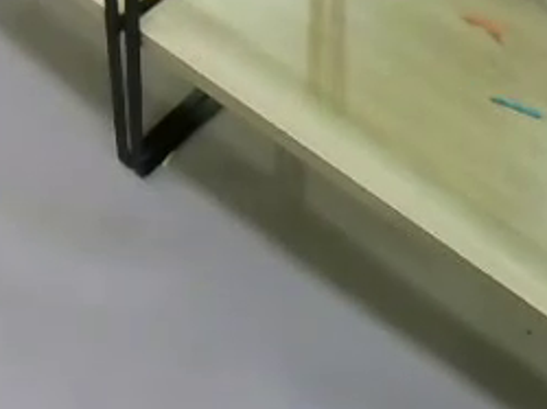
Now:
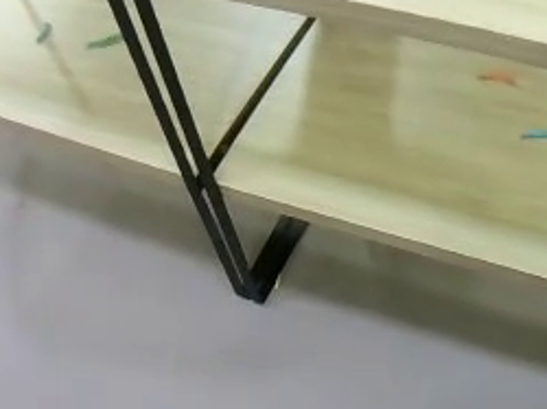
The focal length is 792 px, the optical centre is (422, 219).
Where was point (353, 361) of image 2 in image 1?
[220, 273]
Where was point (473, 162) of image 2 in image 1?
[428, 107]
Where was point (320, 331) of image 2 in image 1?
[195, 228]
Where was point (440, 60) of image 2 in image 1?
out of view
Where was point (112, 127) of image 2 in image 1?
out of view
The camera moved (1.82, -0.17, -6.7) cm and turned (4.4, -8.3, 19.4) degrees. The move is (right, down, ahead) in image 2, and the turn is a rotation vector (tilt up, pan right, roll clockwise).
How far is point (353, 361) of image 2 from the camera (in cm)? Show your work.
Match in image 1: (220, 273)
Lens distortion: too large to triangulate
Depth by eye ≈ 61.4 cm
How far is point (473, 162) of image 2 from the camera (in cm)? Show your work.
Match in image 1: (428, 107)
Lens distortion: small
Corrected for the turn = (428, 107) rotated by (-4.4, 8.3, -19.4) degrees = (513, 152)
Parallax in x = 513 - 473 = 40 px
Pixels from centre = 513 - 422 = 91 px
Depth = (focal length × move right - pixels from centre × move ahead) / parallax = (792 × 1.82 - 91 × (-6.7)) / 40 = (1441.44 - (-609.7)) / 40 = 2051.14 / 40 = 51.3 cm
